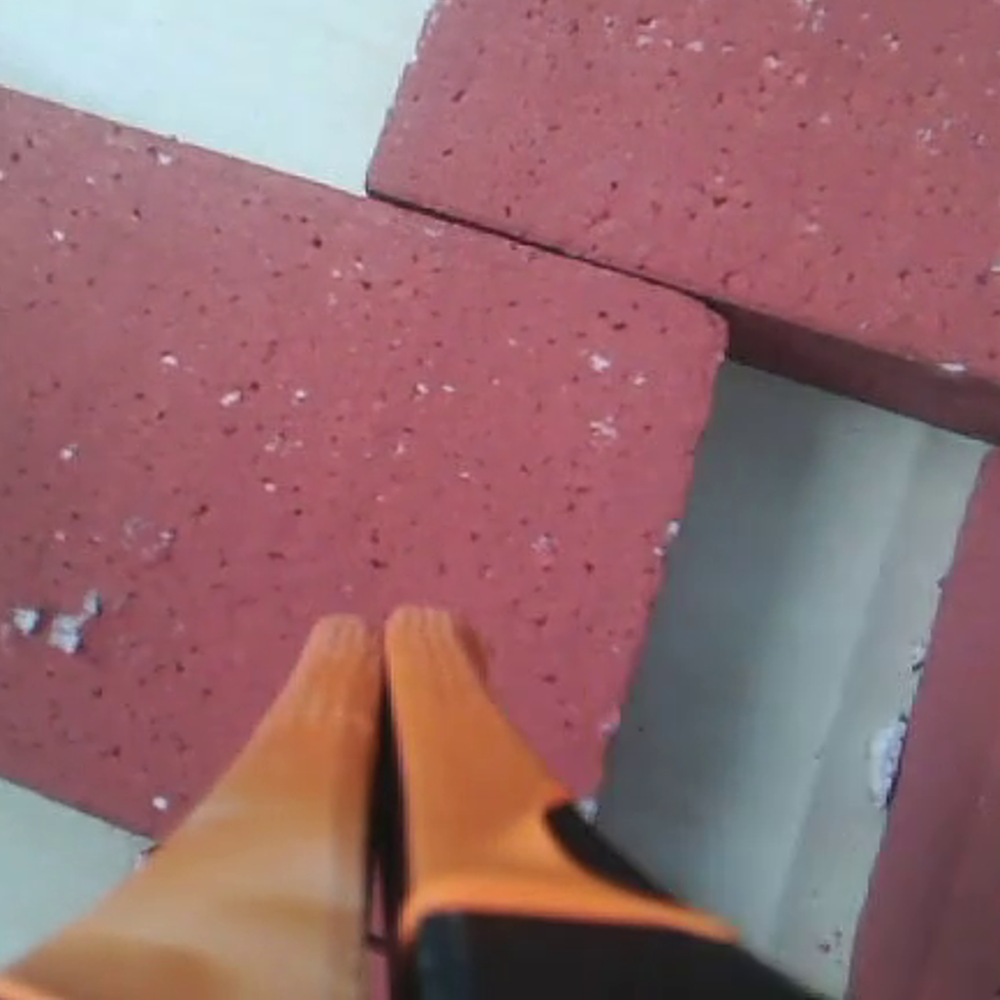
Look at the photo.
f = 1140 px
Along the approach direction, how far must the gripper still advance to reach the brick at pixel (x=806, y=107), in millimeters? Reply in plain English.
In the pointing direction, the distance still to close between the jaws and the brick at pixel (x=806, y=107) is 101 millimeters.
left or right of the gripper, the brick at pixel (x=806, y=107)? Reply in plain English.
In this image, the brick at pixel (x=806, y=107) sits on the gripper's right.
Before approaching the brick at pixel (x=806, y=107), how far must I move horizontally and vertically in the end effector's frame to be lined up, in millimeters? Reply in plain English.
The sideways and vertical offset from the gripper's axis to the brick at pixel (x=806, y=107) is 73 millimeters right and 50 millimeters up.
